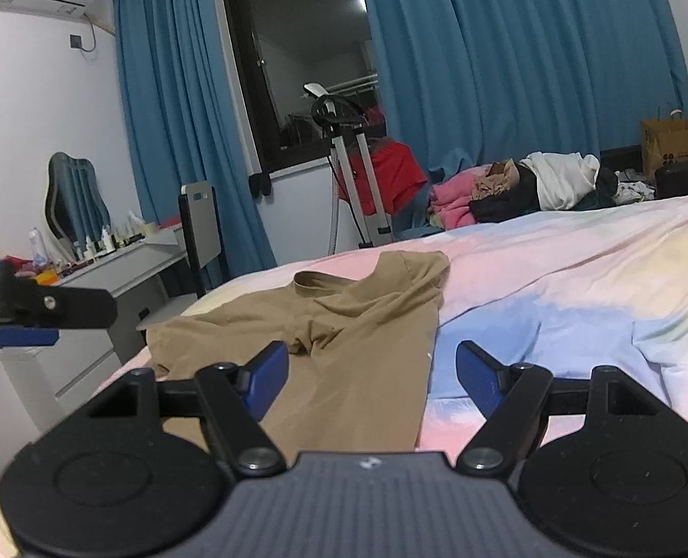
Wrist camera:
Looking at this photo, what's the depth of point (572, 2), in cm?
Somewhere near 118.1 centimetres.

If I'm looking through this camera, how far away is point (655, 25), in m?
Approximately 1.069 metres.

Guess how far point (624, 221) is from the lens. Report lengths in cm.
Estimated at 54.5 centimetres.

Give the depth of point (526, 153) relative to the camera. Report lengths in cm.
Roughly 153.3 centimetres.

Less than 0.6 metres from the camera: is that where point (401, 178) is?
No

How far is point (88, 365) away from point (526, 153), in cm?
My estimate is 198.3 centimetres.

